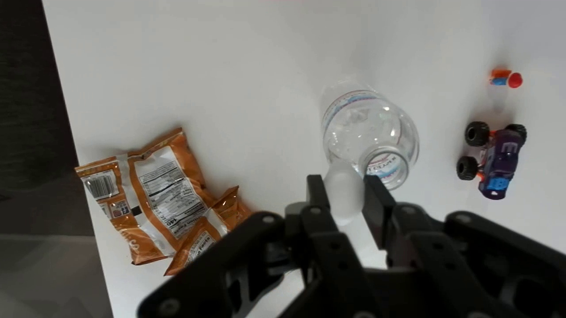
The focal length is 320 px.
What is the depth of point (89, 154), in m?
0.383
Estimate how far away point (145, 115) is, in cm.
36.7
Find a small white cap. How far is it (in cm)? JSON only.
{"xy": [343, 197], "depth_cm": 16.6}
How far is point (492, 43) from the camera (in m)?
0.328
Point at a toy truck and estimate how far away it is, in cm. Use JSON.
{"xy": [499, 157], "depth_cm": 32.6}
